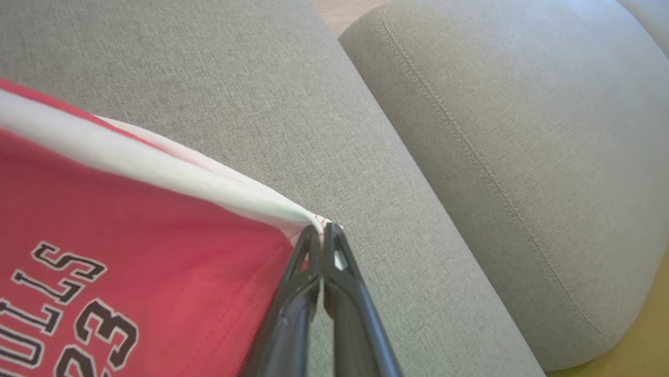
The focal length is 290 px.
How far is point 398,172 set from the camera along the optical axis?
0.250 meters

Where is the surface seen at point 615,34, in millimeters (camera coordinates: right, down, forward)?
(683, -376, 739)

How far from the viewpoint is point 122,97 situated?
0.170 metres

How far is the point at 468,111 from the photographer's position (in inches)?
14.94

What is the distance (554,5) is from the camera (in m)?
0.645

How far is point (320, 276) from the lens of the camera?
0.080 metres

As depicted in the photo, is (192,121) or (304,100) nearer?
(192,121)

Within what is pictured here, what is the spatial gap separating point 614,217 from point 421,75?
31.7 cm

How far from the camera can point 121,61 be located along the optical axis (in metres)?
0.181

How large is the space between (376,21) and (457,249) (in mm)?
340

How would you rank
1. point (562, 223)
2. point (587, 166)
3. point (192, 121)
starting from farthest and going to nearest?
point (587, 166) > point (562, 223) > point (192, 121)

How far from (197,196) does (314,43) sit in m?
0.223

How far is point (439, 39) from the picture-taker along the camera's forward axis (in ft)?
1.346

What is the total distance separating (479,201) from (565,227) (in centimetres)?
10.2

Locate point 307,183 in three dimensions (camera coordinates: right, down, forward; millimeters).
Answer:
(-18, -3, 198)

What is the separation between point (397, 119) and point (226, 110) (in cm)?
26.4

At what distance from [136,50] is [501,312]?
1.090ft

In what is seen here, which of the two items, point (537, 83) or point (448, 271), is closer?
point (448, 271)

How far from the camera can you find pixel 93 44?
0.178m

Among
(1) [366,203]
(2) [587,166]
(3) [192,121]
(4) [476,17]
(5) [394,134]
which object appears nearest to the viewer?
(3) [192,121]

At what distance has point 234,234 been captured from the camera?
4.48 inches

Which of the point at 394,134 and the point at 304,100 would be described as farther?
the point at 394,134

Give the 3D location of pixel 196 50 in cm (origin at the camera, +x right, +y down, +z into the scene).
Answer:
(-9.9, -9.9, 21.0)
